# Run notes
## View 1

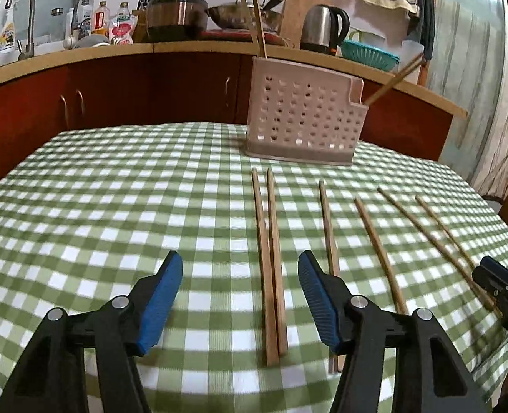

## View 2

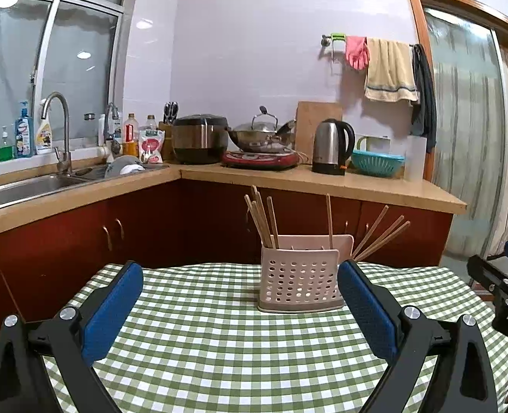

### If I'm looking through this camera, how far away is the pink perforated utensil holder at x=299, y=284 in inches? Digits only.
16.4

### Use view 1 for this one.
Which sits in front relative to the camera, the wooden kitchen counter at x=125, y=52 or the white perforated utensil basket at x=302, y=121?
white perforated utensil basket

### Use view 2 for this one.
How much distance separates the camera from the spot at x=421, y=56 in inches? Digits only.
32.5

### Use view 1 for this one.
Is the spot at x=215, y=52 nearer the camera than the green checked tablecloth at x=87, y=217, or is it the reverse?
green checked tablecloth at x=87, y=217

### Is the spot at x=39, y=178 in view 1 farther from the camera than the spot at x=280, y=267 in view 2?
no

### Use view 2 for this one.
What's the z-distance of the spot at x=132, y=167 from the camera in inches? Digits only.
34.8

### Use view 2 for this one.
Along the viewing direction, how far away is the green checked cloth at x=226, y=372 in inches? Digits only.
11.6

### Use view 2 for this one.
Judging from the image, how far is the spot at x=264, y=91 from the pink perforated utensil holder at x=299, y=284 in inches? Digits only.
47.3

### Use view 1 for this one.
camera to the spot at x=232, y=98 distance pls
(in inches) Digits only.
28.5

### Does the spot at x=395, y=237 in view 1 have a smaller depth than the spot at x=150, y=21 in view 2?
yes

